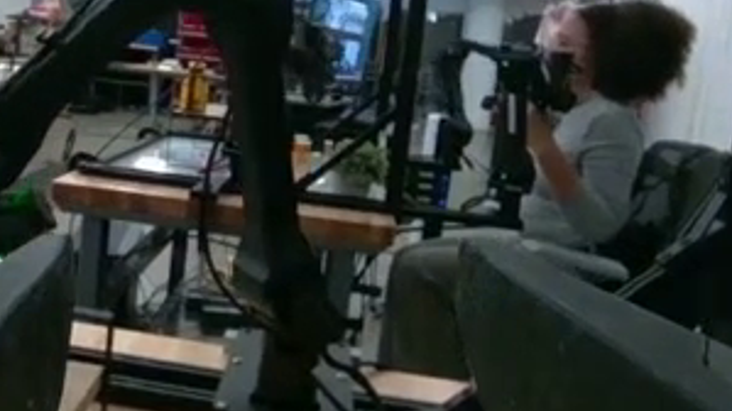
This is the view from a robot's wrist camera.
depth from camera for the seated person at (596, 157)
1.80 m
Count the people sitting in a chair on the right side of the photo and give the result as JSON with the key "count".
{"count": 1}
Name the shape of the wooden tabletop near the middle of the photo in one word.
Rectangular
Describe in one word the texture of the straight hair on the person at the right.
Curly
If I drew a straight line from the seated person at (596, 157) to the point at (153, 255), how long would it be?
1.28 m
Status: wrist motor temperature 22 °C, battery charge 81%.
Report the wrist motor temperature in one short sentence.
The wrist motor temperature is 22 °C.
